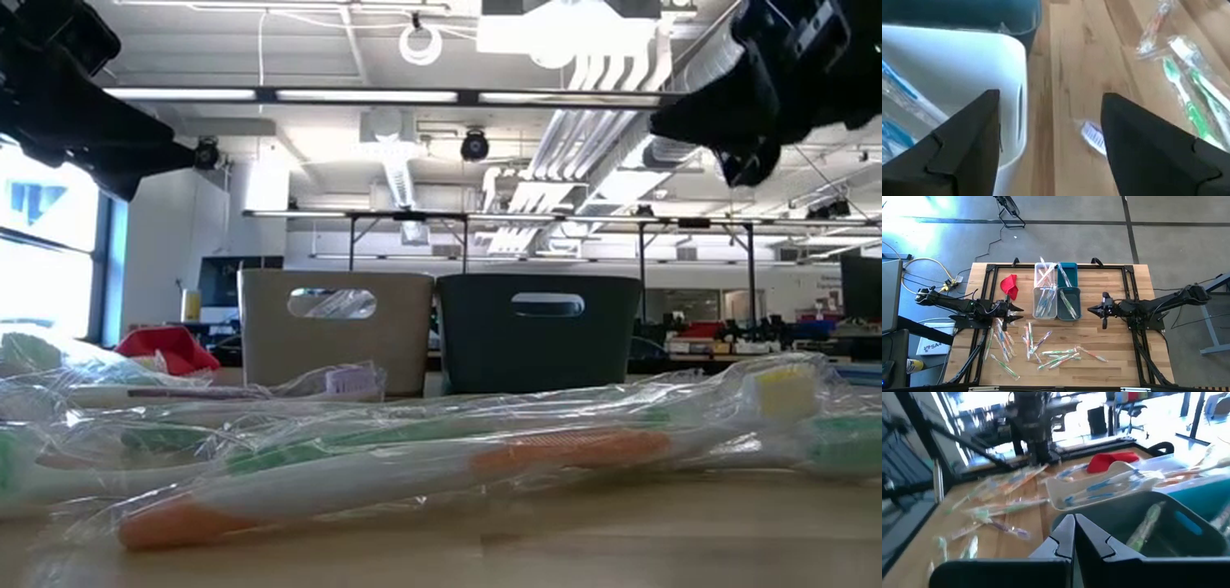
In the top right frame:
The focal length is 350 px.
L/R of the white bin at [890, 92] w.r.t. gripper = left
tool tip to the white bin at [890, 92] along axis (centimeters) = 15.8
